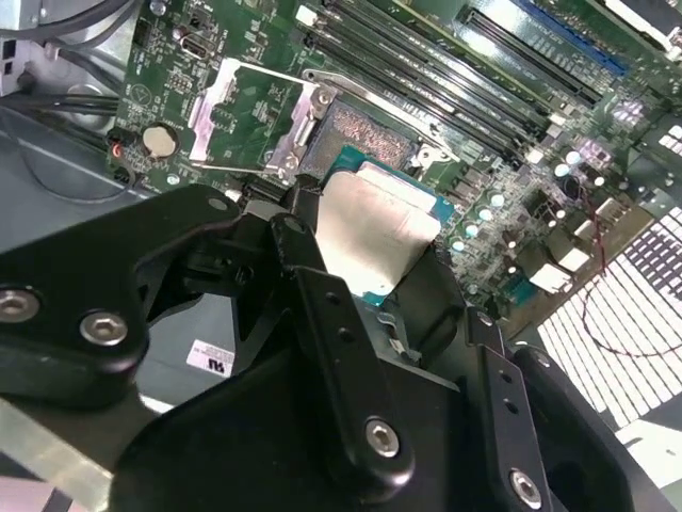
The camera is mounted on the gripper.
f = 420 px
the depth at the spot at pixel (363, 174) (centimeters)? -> About 13.4 centimeters from the camera.
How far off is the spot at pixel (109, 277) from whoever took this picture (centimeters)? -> It's 6.7 centimeters away.
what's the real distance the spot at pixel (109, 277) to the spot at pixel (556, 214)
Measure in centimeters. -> Roughly 27.1 centimeters.
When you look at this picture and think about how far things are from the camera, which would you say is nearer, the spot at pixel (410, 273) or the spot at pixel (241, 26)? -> The spot at pixel (410, 273) is in front.
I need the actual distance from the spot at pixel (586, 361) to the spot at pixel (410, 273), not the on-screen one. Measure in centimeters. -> Looks like 16.1 centimeters.
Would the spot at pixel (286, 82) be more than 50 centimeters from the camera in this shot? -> No.
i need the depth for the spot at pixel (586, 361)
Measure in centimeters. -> 24.6 centimeters, roughly.
